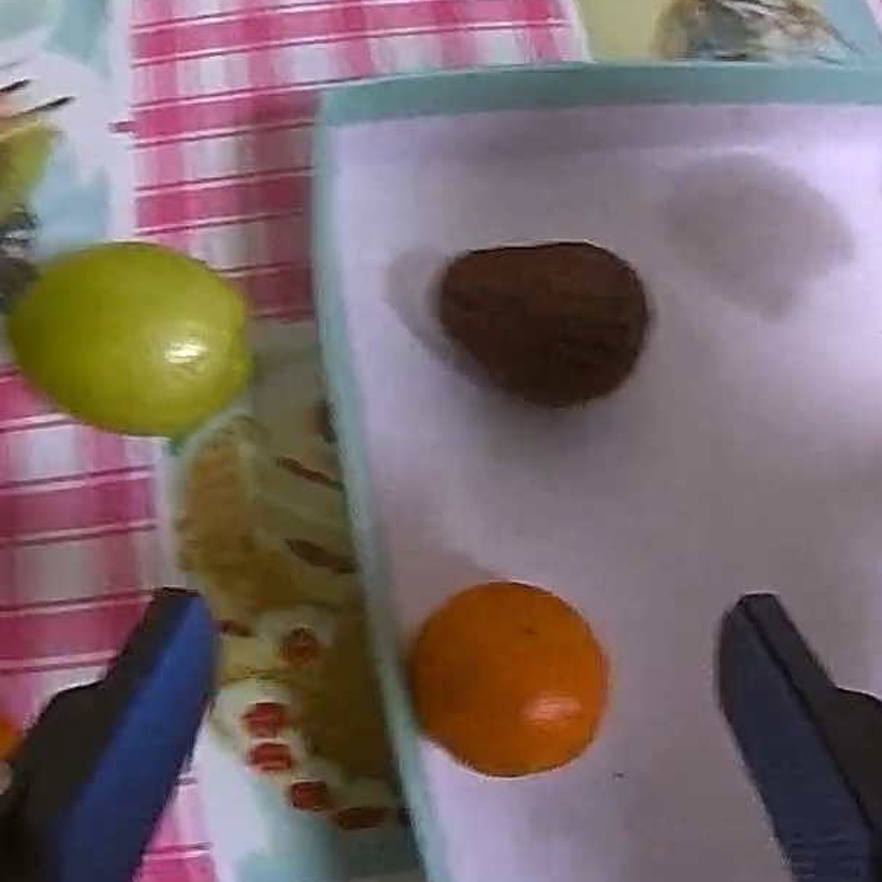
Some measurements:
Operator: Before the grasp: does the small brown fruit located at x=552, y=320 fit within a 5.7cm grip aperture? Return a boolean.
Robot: True
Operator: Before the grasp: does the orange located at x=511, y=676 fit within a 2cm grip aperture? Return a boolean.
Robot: False
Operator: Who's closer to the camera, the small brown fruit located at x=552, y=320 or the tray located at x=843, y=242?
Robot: The small brown fruit.
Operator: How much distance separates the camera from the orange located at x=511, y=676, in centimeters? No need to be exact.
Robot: 15cm.
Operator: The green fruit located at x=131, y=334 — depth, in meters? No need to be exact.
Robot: 0.16m.
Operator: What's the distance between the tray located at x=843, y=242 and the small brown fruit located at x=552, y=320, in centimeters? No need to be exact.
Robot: 11cm.
